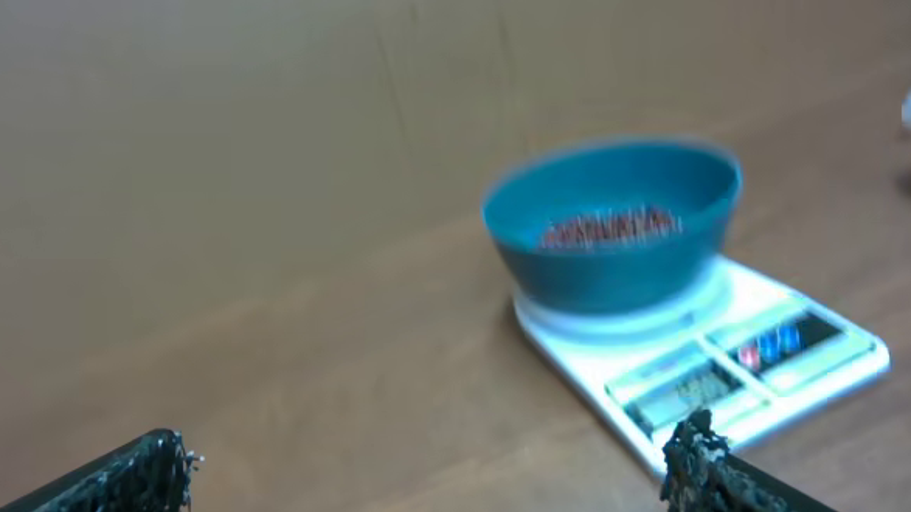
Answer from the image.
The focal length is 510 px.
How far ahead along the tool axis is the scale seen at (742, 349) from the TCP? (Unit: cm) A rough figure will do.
18 cm in the pointing direction.

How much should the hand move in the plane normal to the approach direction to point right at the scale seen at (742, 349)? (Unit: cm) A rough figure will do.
In gripper coordinates, pointing the fingers straight at the scale seen at (742, 349) calls for a shift of 18 cm to the right and 9 cm down.

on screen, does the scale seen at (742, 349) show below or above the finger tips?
In the photo, the scale seen at (742, 349) is above the finger tips.

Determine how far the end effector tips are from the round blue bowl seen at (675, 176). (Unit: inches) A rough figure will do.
The round blue bowl seen at (675, 176) is 14 in away.

